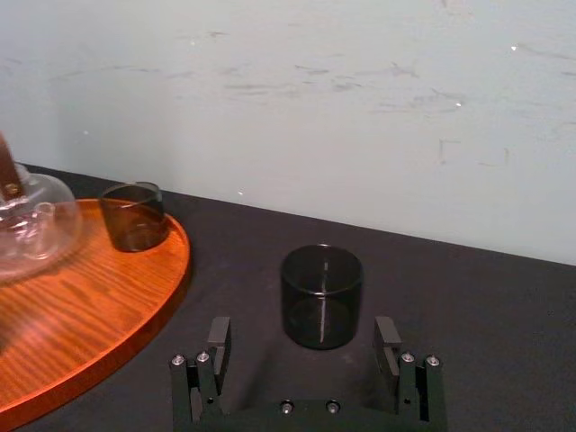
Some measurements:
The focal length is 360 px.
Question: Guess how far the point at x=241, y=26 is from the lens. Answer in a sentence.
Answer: Its depth is about 41.6cm.

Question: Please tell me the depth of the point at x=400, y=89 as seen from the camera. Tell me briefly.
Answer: 37.7cm, roughly.

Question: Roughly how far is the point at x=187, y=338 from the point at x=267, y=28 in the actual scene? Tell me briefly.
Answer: Approximately 34.4cm.

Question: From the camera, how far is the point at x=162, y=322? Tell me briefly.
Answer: About 30.5cm from the camera.

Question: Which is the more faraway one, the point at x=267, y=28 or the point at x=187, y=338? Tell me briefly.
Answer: Probably the point at x=267, y=28.

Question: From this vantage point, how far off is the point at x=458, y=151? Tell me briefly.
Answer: Depth: 38.1cm.

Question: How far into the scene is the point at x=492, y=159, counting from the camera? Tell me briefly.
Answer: 37.1cm, roughly.

